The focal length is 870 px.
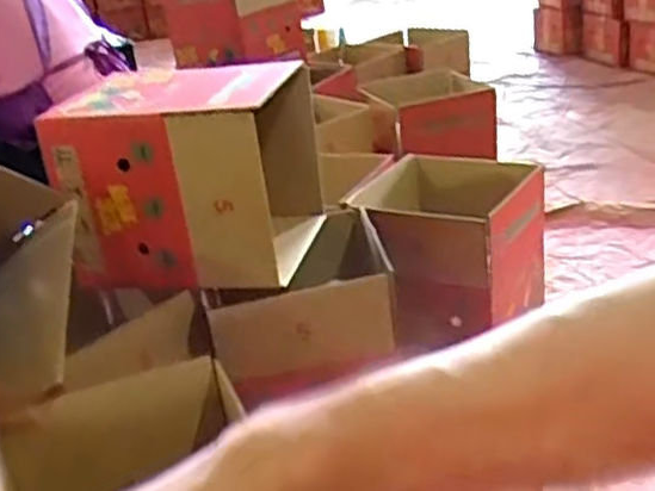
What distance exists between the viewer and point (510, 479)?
334mm

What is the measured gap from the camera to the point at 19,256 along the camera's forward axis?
108.9 cm

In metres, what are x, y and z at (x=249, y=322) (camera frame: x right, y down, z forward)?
(-0.111, 0.111, 1.254)

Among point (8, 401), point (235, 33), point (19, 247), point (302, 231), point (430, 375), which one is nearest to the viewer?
point (430, 375)

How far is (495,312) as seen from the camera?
1.523 m

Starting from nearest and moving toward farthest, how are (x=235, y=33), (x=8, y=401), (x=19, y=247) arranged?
(x=8, y=401) < (x=19, y=247) < (x=235, y=33)

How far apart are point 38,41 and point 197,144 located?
692 mm

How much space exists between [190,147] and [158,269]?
20.7 cm

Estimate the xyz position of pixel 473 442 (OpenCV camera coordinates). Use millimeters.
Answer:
(54, 73, 317)

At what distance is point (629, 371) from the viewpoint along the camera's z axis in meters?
0.332

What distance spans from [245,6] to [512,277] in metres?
1.163

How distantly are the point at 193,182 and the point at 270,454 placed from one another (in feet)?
2.903

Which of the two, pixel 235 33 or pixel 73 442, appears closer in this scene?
pixel 73 442

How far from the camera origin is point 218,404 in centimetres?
103.7

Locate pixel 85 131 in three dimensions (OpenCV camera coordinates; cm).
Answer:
(-30.9, -14.6, 112.3)

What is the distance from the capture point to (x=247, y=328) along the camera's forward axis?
1260 mm

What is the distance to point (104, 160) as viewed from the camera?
1146mm

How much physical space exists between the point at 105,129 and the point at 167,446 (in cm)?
40.7

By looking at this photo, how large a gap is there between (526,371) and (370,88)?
2105 millimetres

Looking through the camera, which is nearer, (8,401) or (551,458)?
(551,458)

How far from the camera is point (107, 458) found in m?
1.012

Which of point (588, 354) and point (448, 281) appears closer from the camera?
point (588, 354)

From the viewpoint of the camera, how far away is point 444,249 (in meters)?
1.437
